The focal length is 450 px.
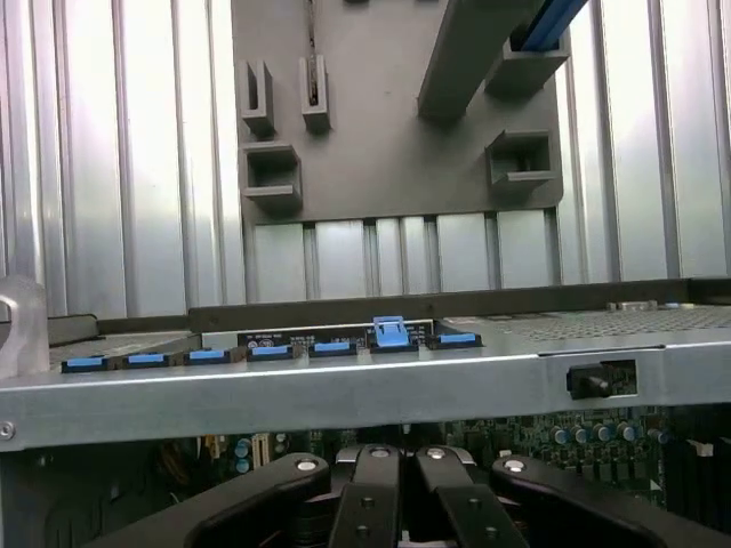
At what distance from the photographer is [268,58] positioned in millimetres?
295

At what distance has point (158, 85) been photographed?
11.97 inches

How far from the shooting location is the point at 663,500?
0.27m

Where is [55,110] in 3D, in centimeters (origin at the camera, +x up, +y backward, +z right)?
(11.6, -30.3, -21.1)

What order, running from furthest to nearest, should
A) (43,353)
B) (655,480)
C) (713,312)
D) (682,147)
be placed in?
1. (682,147)
2. (655,480)
3. (713,312)
4. (43,353)

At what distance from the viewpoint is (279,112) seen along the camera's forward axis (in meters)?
0.29

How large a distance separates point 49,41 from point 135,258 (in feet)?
0.54

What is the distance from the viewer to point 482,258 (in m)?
0.30

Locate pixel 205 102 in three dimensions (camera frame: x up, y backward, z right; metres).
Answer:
(0.121, -0.303, -0.108)

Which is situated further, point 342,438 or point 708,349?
point 342,438

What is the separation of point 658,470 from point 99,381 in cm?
30.6

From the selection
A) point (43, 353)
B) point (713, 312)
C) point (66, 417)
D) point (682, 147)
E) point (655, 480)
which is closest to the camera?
point (66, 417)

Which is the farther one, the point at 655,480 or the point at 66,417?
the point at 655,480

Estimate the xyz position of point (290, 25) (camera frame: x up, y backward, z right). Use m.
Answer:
(0.168, -0.295, -0.049)

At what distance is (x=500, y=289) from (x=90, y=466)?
23.1 centimetres

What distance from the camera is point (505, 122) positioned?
29.6 centimetres

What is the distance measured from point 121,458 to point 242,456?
0.09m

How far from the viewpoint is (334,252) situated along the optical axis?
298 mm

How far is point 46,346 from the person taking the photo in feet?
0.52

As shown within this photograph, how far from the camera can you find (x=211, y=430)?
0.12 m

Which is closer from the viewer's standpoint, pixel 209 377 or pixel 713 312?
pixel 209 377

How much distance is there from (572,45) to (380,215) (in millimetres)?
175

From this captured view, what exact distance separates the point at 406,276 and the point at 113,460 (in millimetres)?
189
